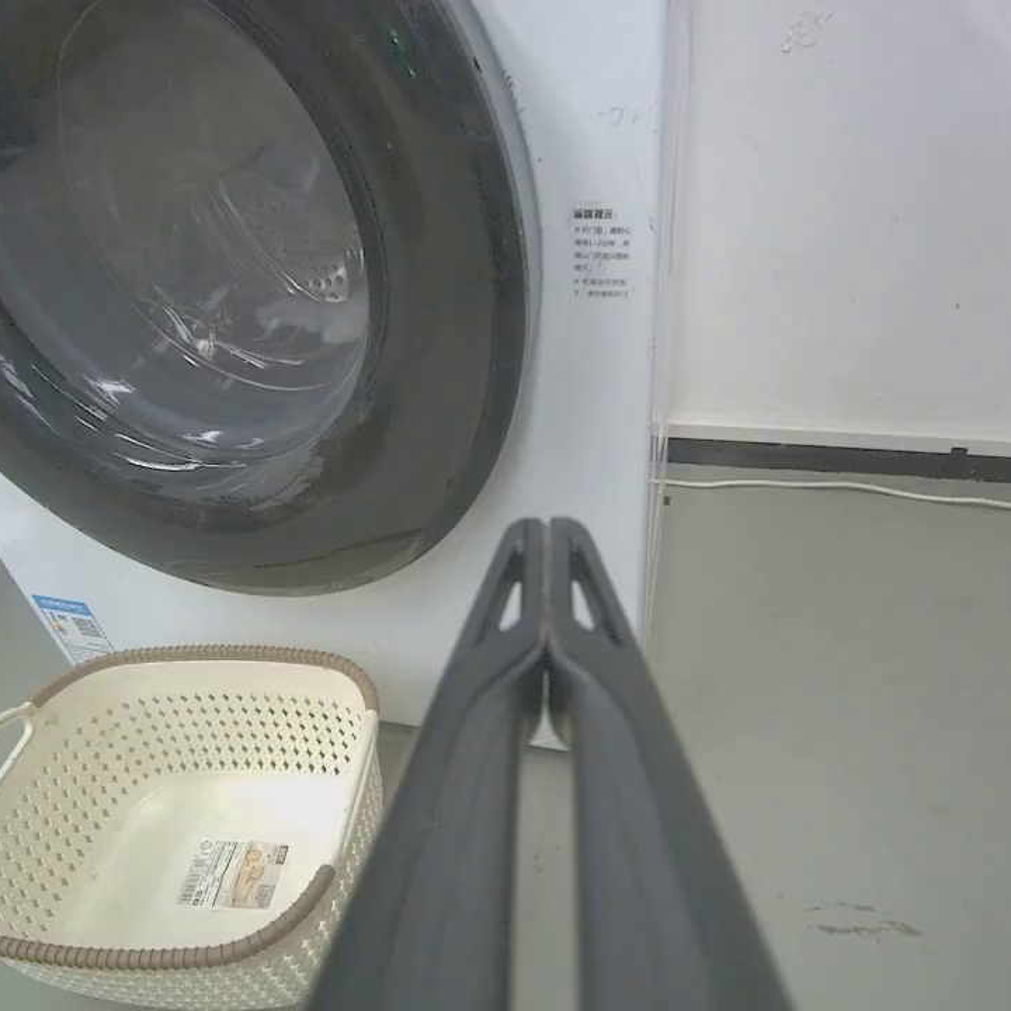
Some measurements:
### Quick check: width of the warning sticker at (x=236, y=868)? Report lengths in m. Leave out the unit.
0.052

